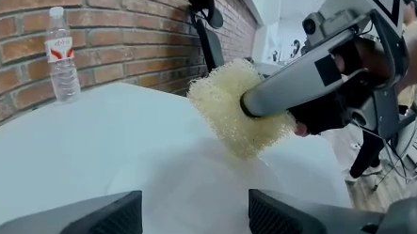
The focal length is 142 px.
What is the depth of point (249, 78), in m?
0.114
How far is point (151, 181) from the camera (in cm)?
13.6
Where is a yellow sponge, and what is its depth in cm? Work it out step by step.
Location: (237, 109)
Endpoints: (213, 70), (268, 147)
Span in the image = √((268 − 213)² + (147 − 70)²) = 95 px
Actual span ≈ 8.2 cm
Distance = focal length × actual span ÷ span in the image = 142 × 8.2 ÷ 95 = 12.3 cm
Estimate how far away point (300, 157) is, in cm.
17.7
